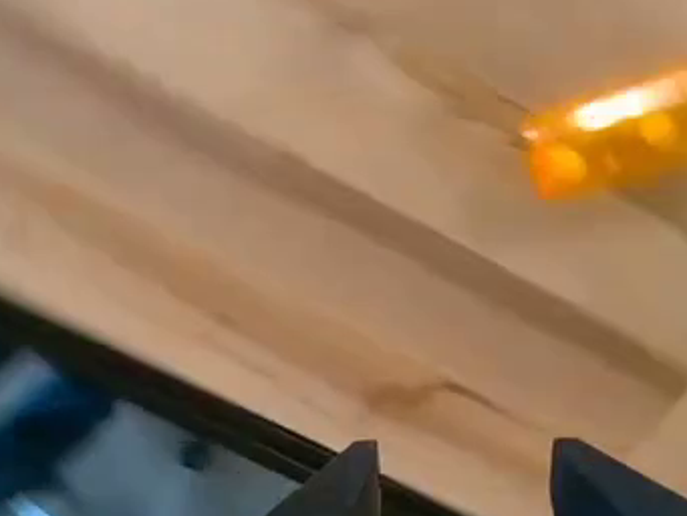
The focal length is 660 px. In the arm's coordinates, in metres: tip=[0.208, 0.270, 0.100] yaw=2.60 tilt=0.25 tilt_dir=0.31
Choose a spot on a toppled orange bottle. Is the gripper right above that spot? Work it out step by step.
Toppled orange bottle: at (655, 121)
Going straight down, the gripper lands at: (508, 232)
Gap right in the image: about 0.037 m
Gap up in the image: about 0.035 m
Image right, in the arm's axes = (cos(yaw), sin(yaw)) = (cos(2.60), sin(2.60)) = (-0.857, 0.516)
Image up, in the arm's axes = (-sin(yaw), cos(yaw)) = (-0.516, -0.857)
Move = gap right * image right + gap up * image up = 0.037 * (-0.857, 0.516) + 0.035 * (-0.516, -0.857) = (-0.050, -0.011) m
Goal = tip + move = (0.208, 0.270) + (-0.050, -0.011) = (0.158, 0.259) m
Distance to move = sqrt((-0.050)^2 + (-0.011)^2) = 0.051 m
Lined up (within 0.02 m)? 0.051 >= 0.02, so no
